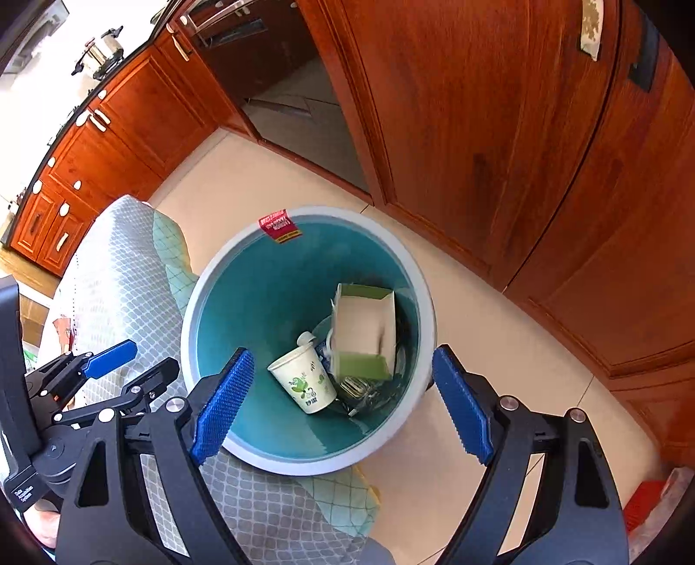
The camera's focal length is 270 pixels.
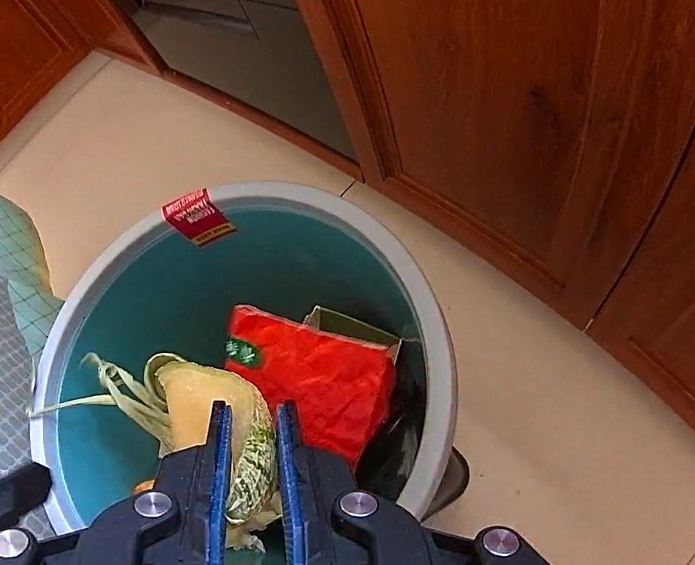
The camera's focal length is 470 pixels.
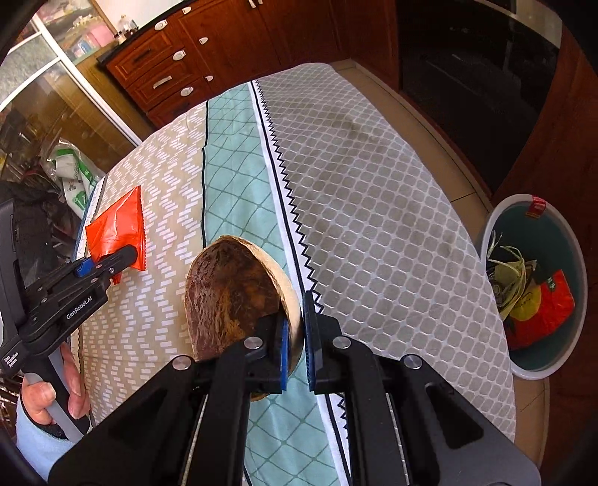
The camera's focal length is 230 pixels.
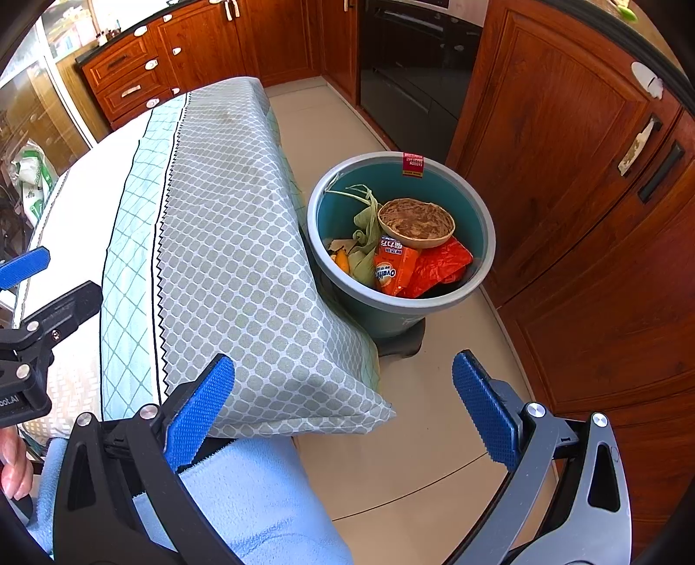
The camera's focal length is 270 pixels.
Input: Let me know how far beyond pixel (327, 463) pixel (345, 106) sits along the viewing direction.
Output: About 0.594 metres.
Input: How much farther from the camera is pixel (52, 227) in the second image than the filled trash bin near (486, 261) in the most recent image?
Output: 0.675 metres.
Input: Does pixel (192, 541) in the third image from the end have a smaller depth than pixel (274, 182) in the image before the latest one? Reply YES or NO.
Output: YES.
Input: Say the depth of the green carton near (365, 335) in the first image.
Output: About 0.277 metres.
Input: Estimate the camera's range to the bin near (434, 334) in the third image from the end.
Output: About 0.197 metres.
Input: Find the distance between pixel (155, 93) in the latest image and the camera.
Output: About 0.881 metres.
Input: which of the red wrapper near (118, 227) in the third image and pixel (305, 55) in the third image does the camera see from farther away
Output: Pixel (305, 55) in the third image.
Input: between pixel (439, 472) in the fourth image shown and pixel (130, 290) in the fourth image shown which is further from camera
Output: Pixel (439, 472) in the fourth image shown.
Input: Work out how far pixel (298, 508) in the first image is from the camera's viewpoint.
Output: About 0.168 metres.
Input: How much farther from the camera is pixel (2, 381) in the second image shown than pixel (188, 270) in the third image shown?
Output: 0.045 metres.
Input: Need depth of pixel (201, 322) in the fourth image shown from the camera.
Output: About 0.196 metres.
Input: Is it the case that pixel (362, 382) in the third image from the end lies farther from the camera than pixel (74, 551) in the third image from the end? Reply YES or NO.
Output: YES.
